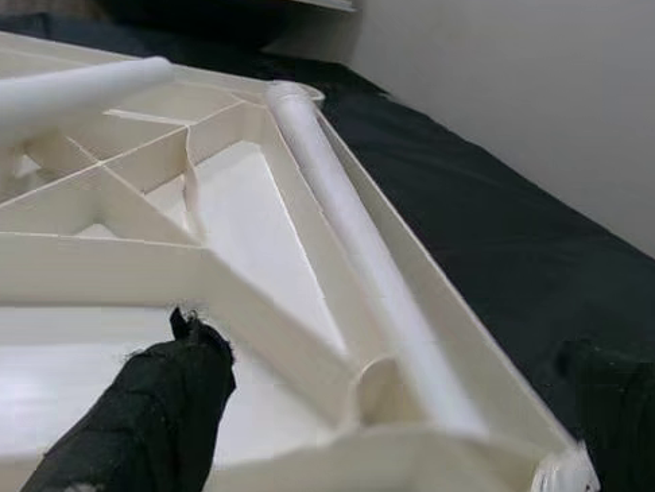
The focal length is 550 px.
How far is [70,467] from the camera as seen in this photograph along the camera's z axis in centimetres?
6.2

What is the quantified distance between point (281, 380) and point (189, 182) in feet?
0.580

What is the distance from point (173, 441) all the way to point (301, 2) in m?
0.823

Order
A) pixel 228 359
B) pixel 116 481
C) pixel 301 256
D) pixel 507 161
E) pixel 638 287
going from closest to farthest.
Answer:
pixel 116 481 < pixel 228 359 < pixel 301 256 < pixel 638 287 < pixel 507 161

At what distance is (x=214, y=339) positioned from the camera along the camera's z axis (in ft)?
0.318

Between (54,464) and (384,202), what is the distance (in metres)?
0.307

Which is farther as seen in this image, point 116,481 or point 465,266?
point 465,266

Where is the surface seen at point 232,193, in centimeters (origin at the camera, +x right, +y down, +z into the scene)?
(-6.1, -3.4, 36.4)

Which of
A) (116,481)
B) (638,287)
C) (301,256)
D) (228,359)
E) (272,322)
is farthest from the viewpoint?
(638,287)

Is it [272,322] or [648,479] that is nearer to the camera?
[648,479]

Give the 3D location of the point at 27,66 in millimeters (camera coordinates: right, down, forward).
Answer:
(-221, -132, 426)

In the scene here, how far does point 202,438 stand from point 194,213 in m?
0.247

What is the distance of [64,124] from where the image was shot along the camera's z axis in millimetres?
311

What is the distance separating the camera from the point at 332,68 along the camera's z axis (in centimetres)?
86.5

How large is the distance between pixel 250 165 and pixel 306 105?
0.094 metres

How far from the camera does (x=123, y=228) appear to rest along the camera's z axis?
280mm

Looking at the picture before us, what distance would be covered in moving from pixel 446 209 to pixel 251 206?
0.587 ft

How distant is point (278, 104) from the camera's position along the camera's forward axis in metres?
0.473

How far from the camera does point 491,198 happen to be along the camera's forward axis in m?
0.516

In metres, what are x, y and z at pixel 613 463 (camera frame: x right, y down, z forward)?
(0.045, 0.034, 0.081)

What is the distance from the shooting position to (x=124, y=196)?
28.0cm

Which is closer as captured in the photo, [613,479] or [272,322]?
[613,479]

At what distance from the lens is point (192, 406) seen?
83 mm
